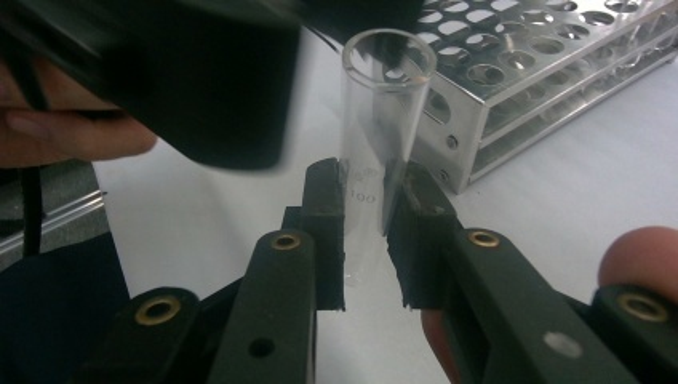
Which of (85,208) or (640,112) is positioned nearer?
(640,112)

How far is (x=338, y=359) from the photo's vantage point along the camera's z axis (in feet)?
0.554

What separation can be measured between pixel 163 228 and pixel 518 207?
229mm

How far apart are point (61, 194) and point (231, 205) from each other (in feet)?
4.460

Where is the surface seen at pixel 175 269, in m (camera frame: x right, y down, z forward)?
(-0.098, 0.046, 0.210)

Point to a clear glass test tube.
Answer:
(384, 119)

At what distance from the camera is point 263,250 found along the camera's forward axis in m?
0.072

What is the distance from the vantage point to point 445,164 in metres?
0.220

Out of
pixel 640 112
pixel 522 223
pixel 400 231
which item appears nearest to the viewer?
pixel 400 231

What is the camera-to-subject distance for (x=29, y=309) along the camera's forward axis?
255 mm

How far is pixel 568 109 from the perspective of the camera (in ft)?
0.800

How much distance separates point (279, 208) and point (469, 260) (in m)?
0.176

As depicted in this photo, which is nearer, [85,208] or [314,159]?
[314,159]

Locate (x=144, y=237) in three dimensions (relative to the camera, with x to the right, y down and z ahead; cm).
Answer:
(-12.7, 2.9, 22.7)

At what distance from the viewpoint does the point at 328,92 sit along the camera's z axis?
1.012 feet

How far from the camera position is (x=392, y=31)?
71 mm

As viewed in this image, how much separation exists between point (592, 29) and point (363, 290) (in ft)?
0.659

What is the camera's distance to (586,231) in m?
0.200
